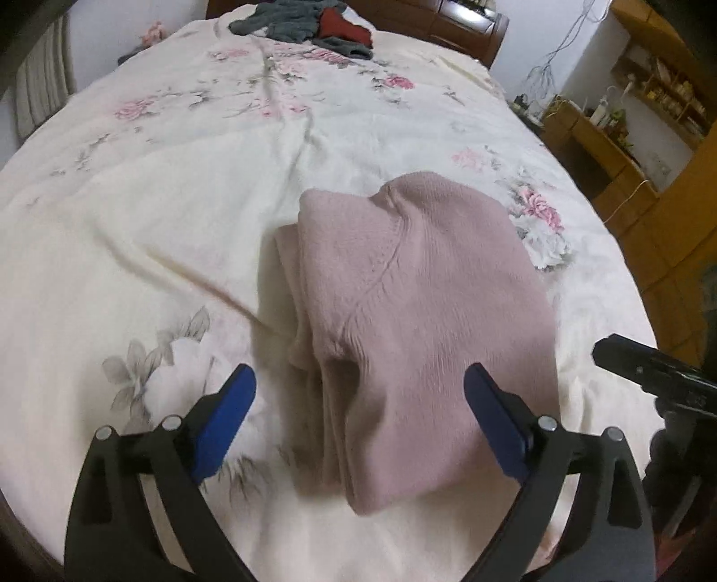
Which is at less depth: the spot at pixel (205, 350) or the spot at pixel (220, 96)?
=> the spot at pixel (205, 350)
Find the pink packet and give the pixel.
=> I'd need a view that shows the pink packet, and this one doesn't.
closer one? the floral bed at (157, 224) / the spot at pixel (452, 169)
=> the floral bed at (157, 224)
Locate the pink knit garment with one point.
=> (417, 323)
